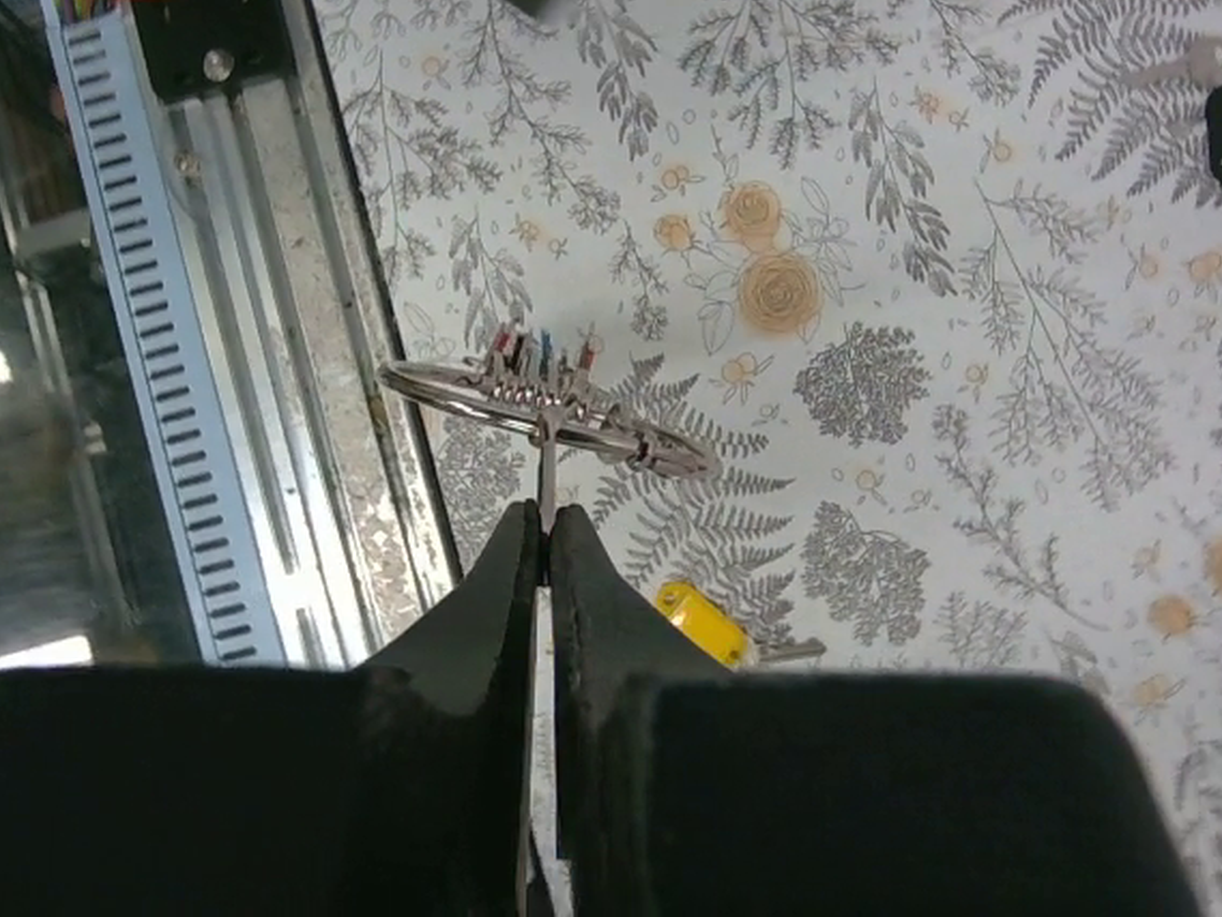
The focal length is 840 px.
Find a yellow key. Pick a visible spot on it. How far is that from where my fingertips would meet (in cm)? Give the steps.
Where the fingertips would meet: at (549, 516), depth ≈ 14.9 cm
Yellow key: at (677, 593), depth ≈ 40.0 cm
Ahead = object depth - fingertip depth = 40.0 - 14.9 = 25.1 cm
Right of the fingertips ≈ 6.0 cm
Down from the fingertips ≈ 6.8 cm
Distance = √(ahead² + right² + down²) = √(25.1² + 6.0² + 6.8²) = 26.7 cm
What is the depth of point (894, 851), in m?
0.030
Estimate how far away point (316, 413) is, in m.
0.413
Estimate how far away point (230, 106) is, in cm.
41.6
